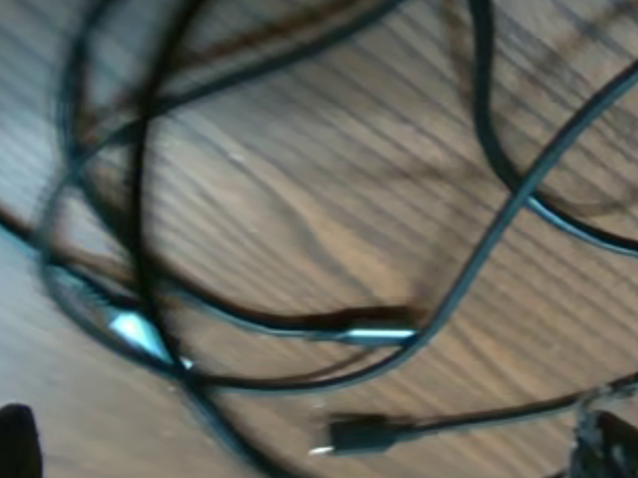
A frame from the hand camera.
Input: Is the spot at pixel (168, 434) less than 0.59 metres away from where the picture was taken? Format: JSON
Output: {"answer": true}
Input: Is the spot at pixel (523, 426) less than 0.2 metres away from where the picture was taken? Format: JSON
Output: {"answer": false}
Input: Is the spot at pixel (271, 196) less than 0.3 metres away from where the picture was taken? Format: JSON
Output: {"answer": true}
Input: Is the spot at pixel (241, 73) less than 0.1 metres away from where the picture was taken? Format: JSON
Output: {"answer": false}
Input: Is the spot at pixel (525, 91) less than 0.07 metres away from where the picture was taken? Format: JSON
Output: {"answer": false}
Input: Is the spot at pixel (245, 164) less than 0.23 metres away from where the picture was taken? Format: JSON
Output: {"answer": true}
